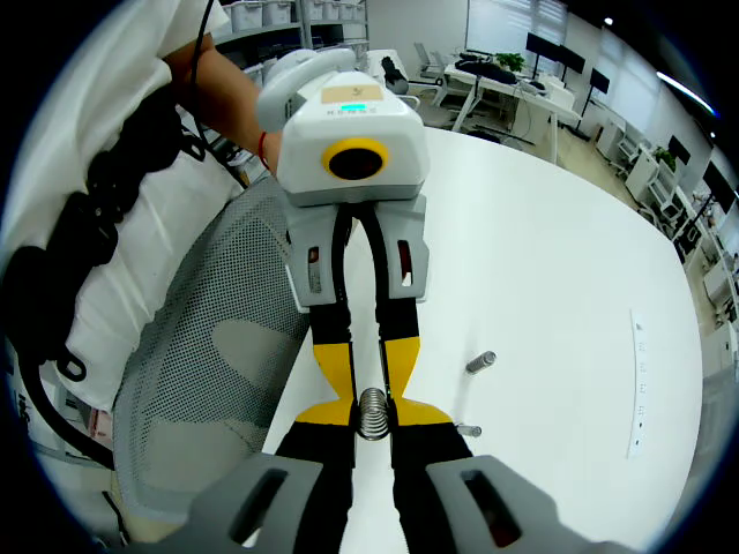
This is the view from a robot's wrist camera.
(1) Which is farther away in this picture, the spot at [425, 229] or the spot at [555, 174]?
[1] the spot at [425, 229]
[2] the spot at [555, 174]
Solution: 2
(2) Which is farther away in this picture, the spot at [346, 129] or the spot at [438, 334]?
[1] the spot at [438, 334]
[2] the spot at [346, 129]
Solution: 1
(3) Which is farther away in this picture, the spot at [370, 83] or the spot at [544, 115]?
[1] the spot at [544, 115]
[2] the spot at [370, 83]
Solution: 1
(4) Is the spot at [427, 381] more than 400 millimetres from where the picture was taken?
[1] Yes
[2] No
Solution: 2
(5) How long would a straight line from the spot at [346, 129] to the spot at [427, 381] be?
[1] 267 millimetres
[2] 581 millimetres
Solution: 1
